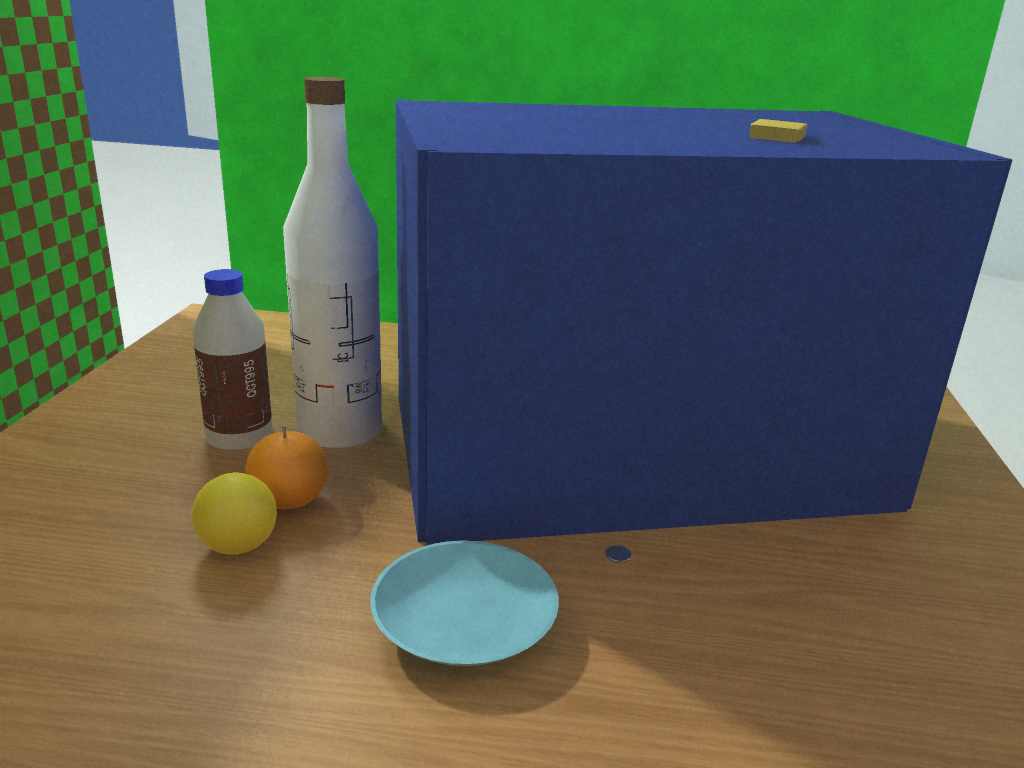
From the camera, how far is the surface at x=829, y=661 in millimetres? Just the number. -> 527
From the camera, how far is the bottle at x=231, y=365 in millimetres? Just the number. -> 696
From the camera, how far is the plug at x=778, y=130 in millimetres? Just the number. -> 598
From the camera, how far is the bowl at x=464, y=602 in millimetres? Just the number. -> 555
From the camera, how far is the ball at x=234, y=513 in millimetres? Just the number. -> 566
